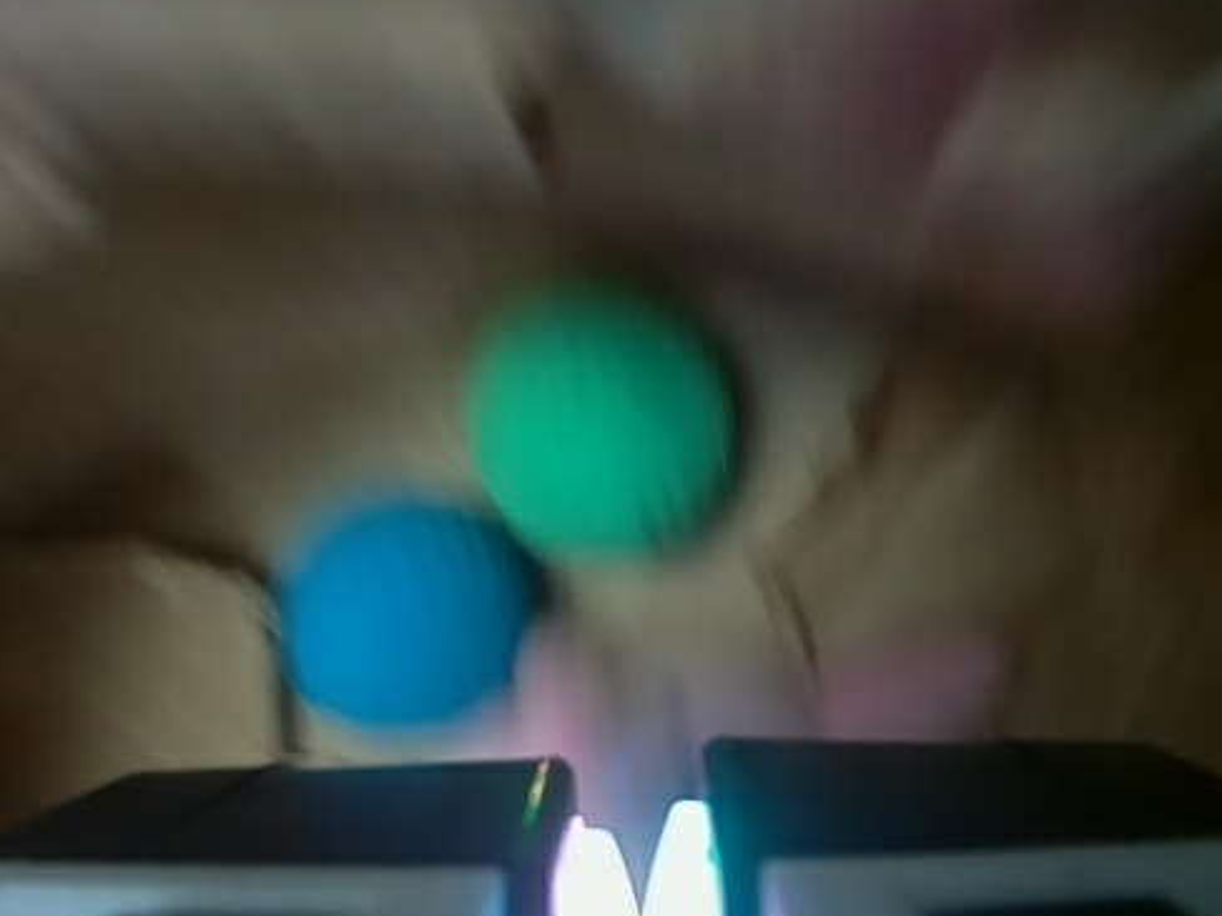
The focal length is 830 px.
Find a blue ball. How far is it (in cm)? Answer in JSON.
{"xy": [405, 613], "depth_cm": 12.1}
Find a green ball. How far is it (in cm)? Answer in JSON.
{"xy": [598, 420], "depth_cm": 11.1}
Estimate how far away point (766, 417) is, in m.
0.136
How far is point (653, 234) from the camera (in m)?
0.132
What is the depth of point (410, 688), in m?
0.123
